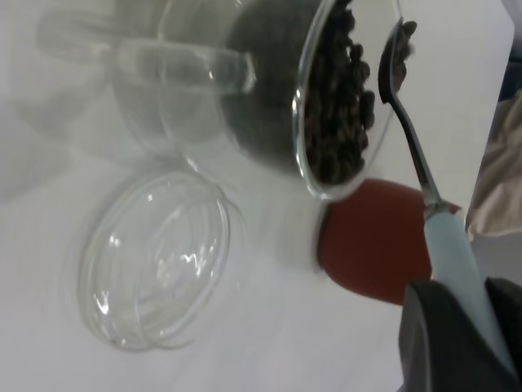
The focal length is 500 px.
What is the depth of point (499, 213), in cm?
106.1
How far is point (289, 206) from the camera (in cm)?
33.7
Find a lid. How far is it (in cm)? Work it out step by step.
Pixel: (157, 251)
Endpoints: (119, 346), (189, 172)
Size in pixels = √((189 - 119)² + (346 - 172)²) = 188 px
Real size ≈ 8.8 cm
Depth = focal length · real size / size in pixels = 500 · 8.8 / 188 = 23.4 cm
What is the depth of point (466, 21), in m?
0.582
